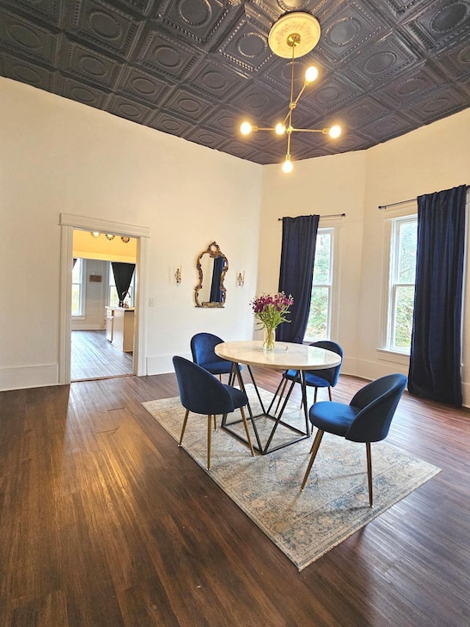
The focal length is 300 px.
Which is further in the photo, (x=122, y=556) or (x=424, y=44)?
(x=424, y=44)

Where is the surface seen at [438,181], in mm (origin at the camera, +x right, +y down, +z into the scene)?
(2749, -1789, 4093)

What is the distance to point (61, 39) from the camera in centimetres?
277

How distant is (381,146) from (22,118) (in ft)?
16.5

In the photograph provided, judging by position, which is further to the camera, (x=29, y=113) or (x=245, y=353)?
(x=29, y=113)

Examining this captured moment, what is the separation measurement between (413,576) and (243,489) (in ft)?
3.20

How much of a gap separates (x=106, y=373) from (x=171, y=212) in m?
2.75

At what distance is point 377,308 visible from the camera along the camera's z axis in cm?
485

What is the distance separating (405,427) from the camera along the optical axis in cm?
322

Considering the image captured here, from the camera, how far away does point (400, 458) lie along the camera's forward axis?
256 centimetres

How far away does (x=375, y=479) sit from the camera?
2.25 meters

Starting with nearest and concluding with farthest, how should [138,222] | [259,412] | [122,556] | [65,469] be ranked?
[122,556]
[65,469]
[259,412]
[138,222]

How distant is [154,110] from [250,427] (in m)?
4.19

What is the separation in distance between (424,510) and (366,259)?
3.81 metres

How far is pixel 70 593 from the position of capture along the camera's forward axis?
130cm

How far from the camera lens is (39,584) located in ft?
4.36

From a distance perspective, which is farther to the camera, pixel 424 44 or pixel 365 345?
pixel 365 345

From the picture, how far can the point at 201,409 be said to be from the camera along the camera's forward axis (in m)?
2.26

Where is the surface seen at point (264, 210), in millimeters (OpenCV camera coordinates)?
(553, -2001, 5741)

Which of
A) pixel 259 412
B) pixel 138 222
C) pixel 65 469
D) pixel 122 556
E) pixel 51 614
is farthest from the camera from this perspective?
pixel 138 222

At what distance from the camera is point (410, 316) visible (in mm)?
4538

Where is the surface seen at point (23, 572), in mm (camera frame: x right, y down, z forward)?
(-975, 1186, 1378)

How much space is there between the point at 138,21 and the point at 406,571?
4.34m
